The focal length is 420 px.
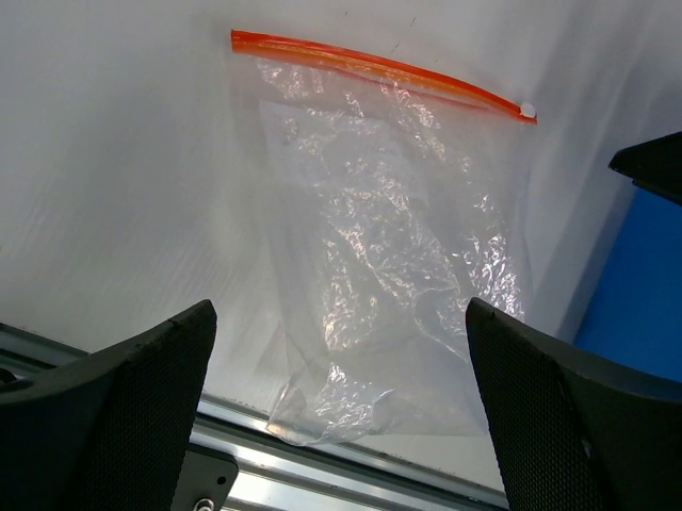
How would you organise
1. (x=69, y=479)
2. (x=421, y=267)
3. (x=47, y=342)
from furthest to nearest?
(x=421, y=267)
(x=47, y=342)
(x=69, y=479)

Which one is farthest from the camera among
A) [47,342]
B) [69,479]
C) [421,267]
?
[421,267]

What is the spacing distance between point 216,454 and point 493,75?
1.212 ft

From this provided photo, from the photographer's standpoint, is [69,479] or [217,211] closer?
[69,479]

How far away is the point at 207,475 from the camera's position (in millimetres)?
296

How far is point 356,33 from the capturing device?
0.297 metres

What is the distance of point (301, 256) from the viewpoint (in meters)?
0.299

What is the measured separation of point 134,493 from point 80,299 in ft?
0.651

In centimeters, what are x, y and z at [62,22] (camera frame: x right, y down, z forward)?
(-16.0, -13.1, 23.6)

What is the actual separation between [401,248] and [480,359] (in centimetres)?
19.7

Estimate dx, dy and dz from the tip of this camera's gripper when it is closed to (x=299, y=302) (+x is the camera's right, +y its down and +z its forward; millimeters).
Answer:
(-29, 19, 153)

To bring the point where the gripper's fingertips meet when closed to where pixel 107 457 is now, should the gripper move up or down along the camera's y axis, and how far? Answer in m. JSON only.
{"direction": "down", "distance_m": 0.023}

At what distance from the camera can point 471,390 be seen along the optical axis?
0.370 metres

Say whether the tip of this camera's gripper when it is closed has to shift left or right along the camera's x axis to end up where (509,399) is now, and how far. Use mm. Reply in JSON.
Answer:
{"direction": "right", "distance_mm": 47}

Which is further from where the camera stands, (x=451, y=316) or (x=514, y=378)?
(x=451, y=316)

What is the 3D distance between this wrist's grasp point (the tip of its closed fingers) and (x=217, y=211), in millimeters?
156

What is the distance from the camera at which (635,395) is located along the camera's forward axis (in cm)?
6.7

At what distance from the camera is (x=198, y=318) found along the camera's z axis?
0.131 meters

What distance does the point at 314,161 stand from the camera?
0.295 m

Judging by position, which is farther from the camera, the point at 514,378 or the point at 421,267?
the point at 421,267

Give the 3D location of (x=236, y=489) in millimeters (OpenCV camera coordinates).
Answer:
(-79, 176, 302)

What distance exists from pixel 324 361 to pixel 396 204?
0.436 ft

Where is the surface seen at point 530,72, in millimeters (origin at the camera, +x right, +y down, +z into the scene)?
(164, -156, 357)

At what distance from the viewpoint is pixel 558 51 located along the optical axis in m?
0.367

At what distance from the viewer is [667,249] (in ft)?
1.193

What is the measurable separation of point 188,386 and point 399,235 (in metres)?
0.229

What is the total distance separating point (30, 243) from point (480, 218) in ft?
1.056
